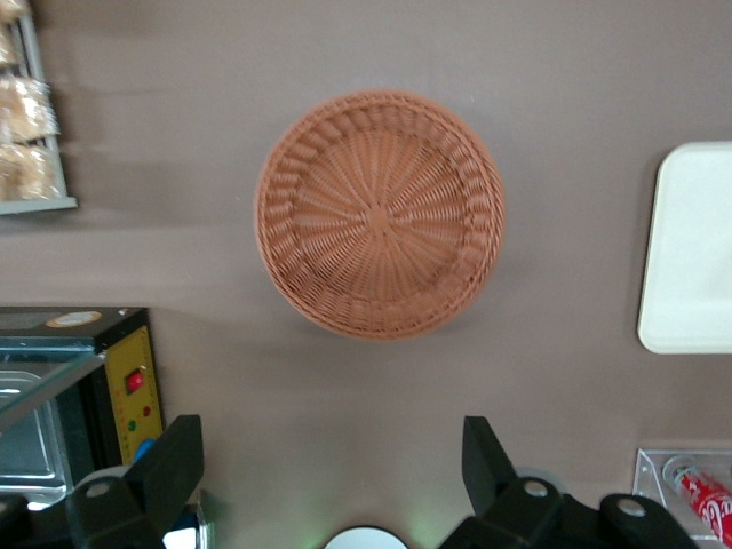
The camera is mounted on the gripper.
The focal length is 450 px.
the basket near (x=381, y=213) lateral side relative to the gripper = right
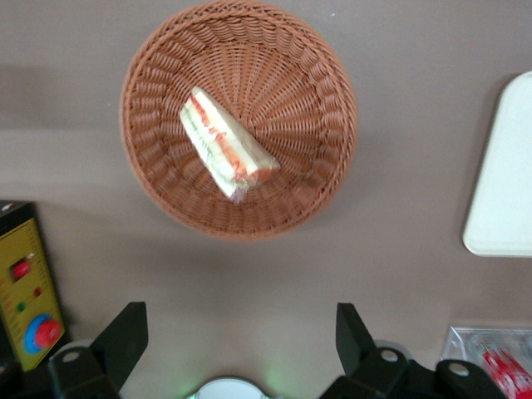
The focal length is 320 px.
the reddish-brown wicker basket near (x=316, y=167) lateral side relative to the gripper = right
